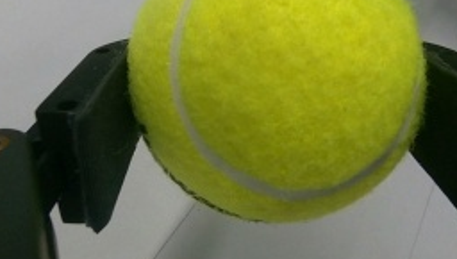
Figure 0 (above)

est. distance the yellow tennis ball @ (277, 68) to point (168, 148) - 31 millimeters
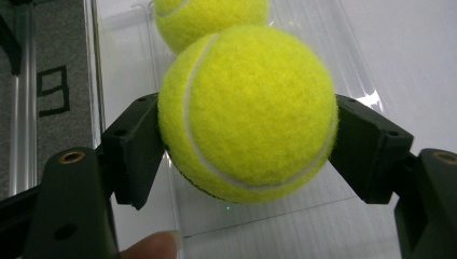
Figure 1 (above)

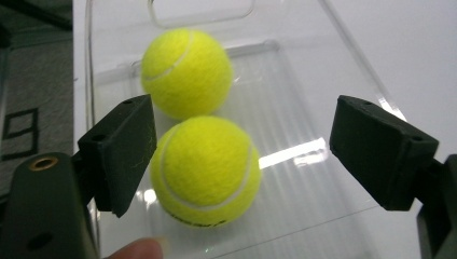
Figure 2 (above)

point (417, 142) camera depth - 68 millimeters
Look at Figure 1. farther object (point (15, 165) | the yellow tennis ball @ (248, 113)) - point (15, 165)
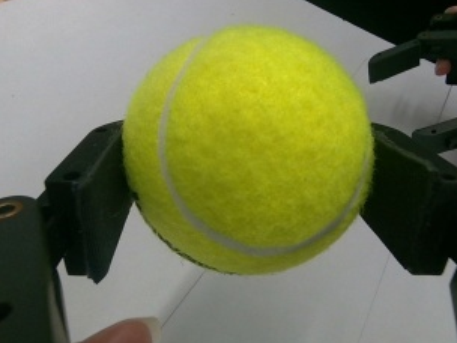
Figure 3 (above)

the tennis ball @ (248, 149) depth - 74 millimeters
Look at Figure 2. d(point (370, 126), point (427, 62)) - 242 millimeters
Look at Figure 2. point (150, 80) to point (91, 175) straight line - 99 millimeters
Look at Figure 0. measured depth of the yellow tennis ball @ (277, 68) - 73 millimeters
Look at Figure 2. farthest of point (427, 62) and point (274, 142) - point (427, 62)
